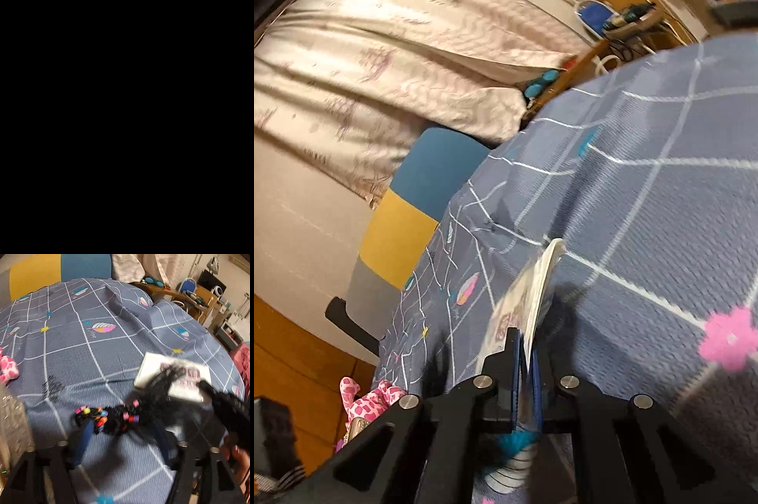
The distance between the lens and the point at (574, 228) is 20.7 cm.
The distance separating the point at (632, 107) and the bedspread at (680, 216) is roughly 17.0 cm.
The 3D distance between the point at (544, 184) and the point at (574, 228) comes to 13.6 cm.
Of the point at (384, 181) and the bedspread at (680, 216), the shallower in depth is the bedspread at (680, 216).
